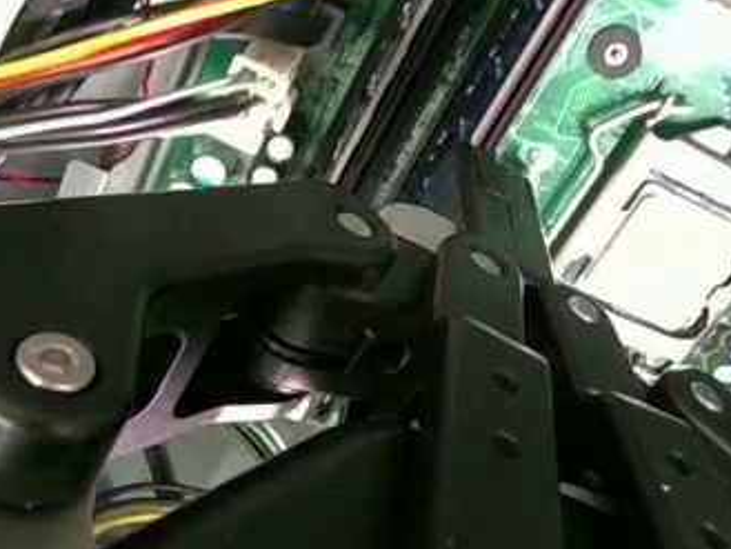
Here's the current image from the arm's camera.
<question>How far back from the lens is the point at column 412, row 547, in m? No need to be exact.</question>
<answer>0.07 m.</answer>
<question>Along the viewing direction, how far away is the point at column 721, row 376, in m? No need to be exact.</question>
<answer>0.23 m.</answer>
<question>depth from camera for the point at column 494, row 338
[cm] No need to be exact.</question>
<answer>10 cm.</answer>
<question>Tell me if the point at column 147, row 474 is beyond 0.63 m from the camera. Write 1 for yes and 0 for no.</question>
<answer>0</answer>
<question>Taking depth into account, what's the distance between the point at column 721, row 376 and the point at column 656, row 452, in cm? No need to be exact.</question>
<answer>15 cm.</answer>
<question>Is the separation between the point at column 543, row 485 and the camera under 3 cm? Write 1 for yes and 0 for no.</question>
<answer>0</answer>
